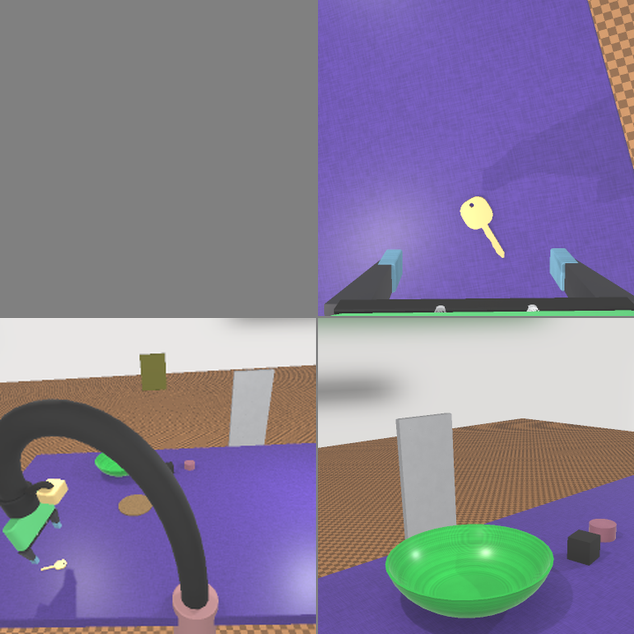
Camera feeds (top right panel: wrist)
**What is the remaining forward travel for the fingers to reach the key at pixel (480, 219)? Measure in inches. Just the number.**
2.8

